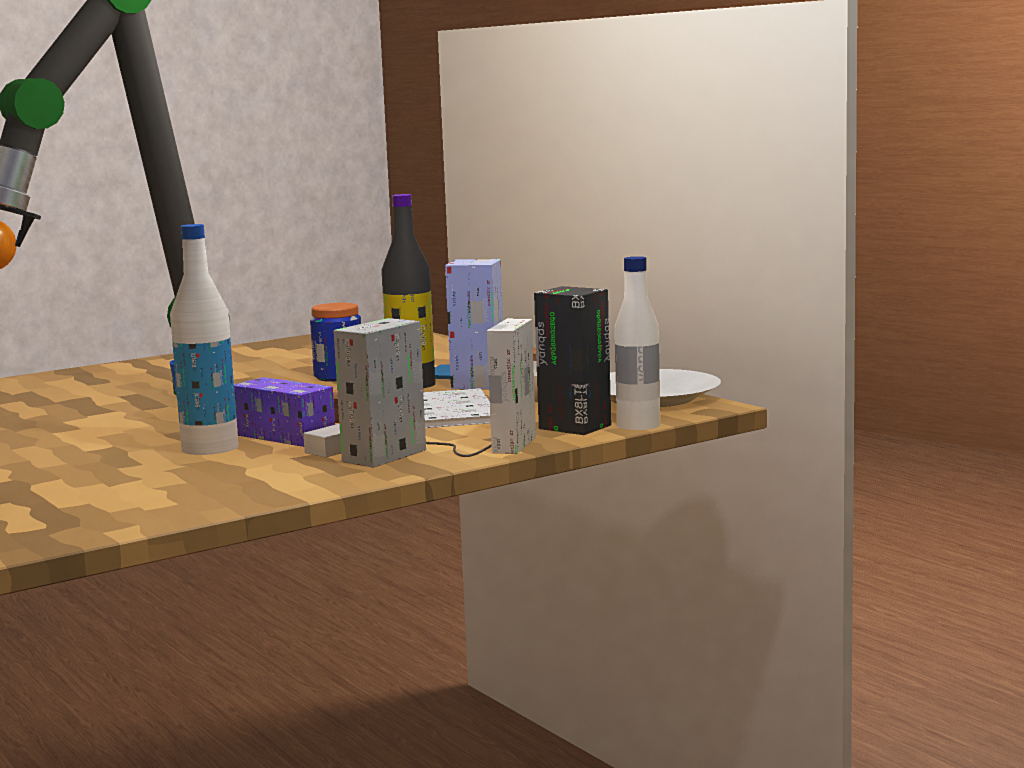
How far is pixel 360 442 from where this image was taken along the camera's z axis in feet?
6.33

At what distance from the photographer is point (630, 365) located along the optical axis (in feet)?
6.74

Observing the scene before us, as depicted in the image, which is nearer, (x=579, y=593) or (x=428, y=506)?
(x=579, y=593)

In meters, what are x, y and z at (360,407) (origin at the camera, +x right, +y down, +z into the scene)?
(-0.191, 0.030, 1.918)

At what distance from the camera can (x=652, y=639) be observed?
2.72m

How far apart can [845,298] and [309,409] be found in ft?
2.59

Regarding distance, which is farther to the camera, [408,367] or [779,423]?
[779,423]

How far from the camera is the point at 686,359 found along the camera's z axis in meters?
2.53

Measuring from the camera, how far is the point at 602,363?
2.07 meters

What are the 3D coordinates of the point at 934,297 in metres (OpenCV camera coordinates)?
(1.416, -0.290, 5.109)

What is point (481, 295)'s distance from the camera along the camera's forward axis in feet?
7.67

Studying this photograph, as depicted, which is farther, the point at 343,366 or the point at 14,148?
the point at 14,148

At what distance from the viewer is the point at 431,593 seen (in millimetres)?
3878

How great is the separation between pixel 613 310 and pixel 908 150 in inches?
107.91

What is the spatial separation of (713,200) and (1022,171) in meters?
2.76

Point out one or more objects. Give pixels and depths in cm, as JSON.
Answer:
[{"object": "bottle", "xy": [202, 355], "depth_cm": 199.7}]

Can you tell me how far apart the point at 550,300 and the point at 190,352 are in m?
0.48

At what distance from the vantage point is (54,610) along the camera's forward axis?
12.662 feet
